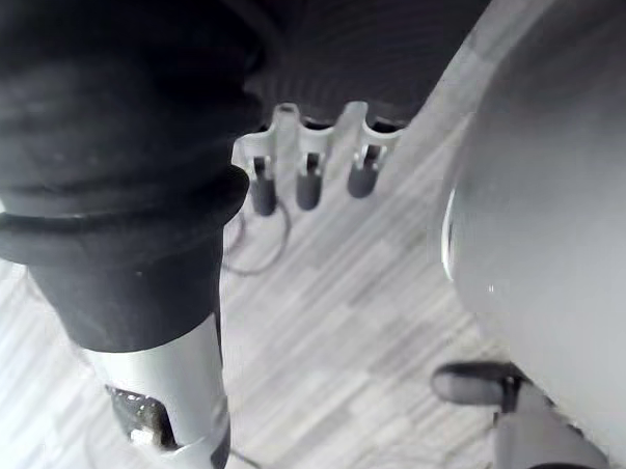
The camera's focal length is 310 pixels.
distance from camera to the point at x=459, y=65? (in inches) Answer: about 25.5 inches
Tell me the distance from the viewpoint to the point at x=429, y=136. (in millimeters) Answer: about 660 millimeters
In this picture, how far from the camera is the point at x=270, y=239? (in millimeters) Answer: about 756 millimeters
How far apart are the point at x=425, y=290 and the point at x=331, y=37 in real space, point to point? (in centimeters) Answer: about 59.8 centimeters
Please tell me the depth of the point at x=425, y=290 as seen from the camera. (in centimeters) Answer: about 61.1 centimeters
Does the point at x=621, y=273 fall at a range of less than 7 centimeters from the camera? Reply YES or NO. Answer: NO
